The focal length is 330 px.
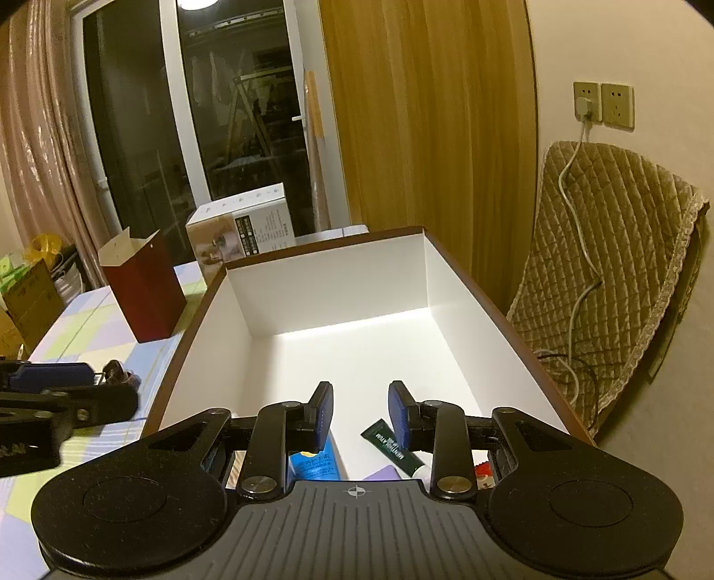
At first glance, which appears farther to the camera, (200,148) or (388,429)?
(200,148)

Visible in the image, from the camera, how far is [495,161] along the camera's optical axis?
71.5cm

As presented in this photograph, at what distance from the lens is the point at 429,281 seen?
16.12 inches

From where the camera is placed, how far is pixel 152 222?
166.3 centimetres

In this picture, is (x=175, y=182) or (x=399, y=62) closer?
(x=399, y=62)

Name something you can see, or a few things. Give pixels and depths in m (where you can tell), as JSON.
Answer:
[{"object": "quilted chair cover", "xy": [602, 267], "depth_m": 0.516}, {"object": "green tube", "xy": [390, 446]}, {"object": "blue packet", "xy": [314, 464], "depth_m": 0.246}, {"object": "container", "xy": [335, 285], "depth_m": 0.411}]

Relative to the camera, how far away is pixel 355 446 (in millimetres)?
287

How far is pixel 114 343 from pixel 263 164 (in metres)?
1.464

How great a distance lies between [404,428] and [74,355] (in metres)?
0.665

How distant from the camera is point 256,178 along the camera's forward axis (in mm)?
1701

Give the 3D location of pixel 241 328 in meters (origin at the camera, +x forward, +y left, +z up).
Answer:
(0.399, 0.143, -0.025)

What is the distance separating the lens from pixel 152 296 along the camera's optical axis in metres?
0.439

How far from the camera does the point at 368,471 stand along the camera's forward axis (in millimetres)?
264

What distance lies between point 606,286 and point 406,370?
0.464 metres

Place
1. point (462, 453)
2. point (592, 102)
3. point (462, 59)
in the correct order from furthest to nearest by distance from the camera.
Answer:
point (462, 59) → point (592, 102) → point (462, 453)

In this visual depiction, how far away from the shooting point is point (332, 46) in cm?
52.3

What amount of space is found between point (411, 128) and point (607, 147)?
1.374 feet

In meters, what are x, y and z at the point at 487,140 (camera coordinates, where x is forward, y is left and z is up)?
(0.682, -0.316, 0.401)
